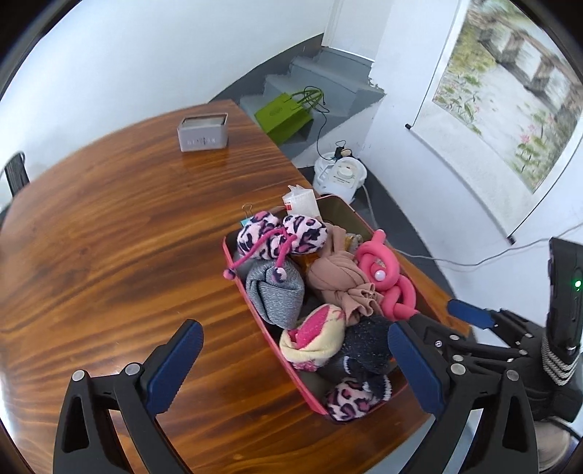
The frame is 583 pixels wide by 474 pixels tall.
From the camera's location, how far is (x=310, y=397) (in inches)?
6.80

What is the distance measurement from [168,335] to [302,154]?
126.0 centimetres

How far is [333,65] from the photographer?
1288 millimetres

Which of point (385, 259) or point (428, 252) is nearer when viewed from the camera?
point (385, 259)

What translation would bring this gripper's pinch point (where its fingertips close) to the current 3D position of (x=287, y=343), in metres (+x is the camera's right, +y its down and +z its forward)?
(-0.006, 0.037, 0.046)

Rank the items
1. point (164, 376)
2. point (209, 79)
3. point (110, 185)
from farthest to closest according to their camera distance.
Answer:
point (209, 79)
point (110, 185)
point (164, 376)

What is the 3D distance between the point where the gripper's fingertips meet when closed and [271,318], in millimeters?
60

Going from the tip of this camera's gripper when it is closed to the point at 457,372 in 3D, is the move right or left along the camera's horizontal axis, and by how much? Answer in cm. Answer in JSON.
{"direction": "right", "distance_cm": 6.1}

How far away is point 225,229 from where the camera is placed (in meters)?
0.323

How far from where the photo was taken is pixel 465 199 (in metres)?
0.791

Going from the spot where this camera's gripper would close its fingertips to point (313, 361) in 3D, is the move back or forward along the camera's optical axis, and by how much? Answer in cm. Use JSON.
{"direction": "forward", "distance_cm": 3.8}

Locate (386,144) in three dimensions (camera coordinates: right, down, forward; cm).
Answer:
(54.8, -67.5, 114.9)

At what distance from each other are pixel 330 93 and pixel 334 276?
1.431m

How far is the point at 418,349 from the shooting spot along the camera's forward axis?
7.8cm

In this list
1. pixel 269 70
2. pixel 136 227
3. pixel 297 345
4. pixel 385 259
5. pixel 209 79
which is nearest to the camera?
pixel 297 345

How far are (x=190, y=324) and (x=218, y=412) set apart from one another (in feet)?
0.551

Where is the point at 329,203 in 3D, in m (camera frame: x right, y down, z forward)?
(0.050, -0.077, 0.317)

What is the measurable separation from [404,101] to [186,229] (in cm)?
125.0

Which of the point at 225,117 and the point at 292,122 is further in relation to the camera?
the point at 292,122

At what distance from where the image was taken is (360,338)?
16.6 centimetres

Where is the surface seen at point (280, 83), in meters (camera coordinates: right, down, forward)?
(-0.116, -1.353, 1.370)

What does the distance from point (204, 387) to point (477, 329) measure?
1.262 m

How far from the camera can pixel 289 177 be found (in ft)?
1.340

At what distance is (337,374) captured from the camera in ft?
0.669

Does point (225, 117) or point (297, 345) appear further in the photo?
point (225, 117)

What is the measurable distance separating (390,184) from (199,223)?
1.232 metres

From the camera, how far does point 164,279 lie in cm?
26.5
